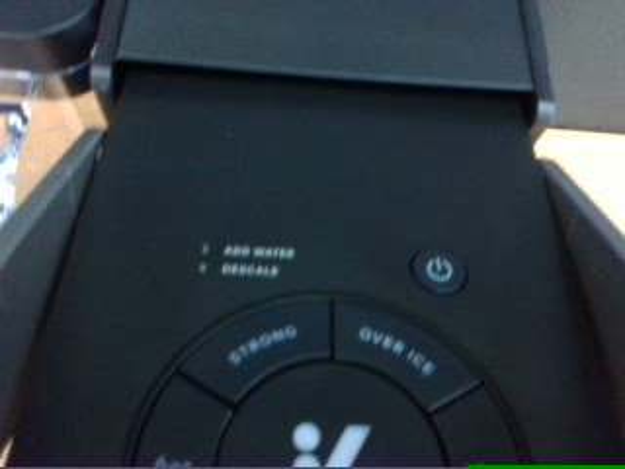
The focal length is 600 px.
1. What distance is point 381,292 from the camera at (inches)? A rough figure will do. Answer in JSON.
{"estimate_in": 5}
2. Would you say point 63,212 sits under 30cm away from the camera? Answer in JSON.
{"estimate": true}
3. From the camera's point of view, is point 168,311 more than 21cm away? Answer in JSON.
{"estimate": false}
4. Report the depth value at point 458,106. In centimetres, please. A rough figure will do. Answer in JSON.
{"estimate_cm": 15}
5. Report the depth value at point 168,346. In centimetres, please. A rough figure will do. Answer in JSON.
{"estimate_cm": 11}
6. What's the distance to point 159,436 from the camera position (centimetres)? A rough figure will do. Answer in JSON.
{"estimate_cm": 11}
